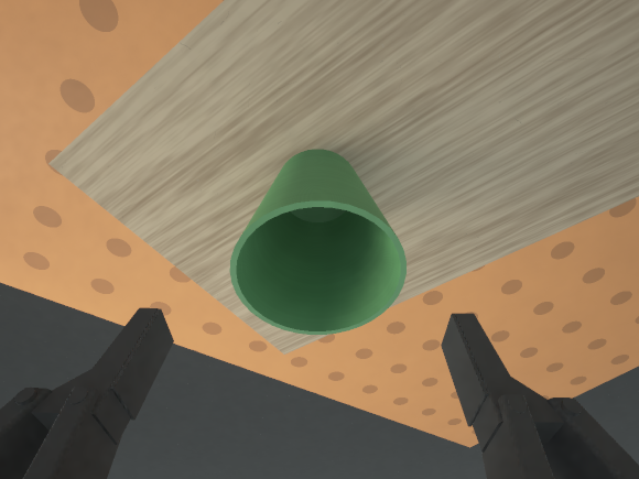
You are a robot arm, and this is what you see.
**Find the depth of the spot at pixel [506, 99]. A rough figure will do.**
approx. 21 cm

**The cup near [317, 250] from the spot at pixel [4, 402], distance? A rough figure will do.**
approx. 230 cm

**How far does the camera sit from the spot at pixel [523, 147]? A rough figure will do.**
approx. 23 cm

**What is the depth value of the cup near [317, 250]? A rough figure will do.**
approx. 23 cm

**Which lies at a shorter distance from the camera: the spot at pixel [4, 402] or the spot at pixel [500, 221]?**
the spot at pixel [500, 221]

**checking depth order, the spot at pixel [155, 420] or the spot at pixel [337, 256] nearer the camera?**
the spot at pixel [337, 256]

